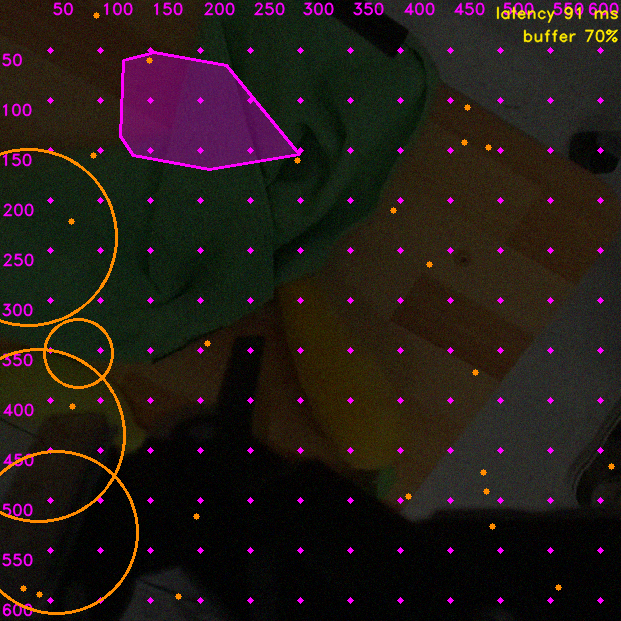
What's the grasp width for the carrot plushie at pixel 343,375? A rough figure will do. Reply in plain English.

Just about 38 mm.

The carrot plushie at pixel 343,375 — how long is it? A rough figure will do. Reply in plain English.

My estimate is 95 mm.

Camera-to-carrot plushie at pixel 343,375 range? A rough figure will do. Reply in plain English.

Roughly 315 mm.

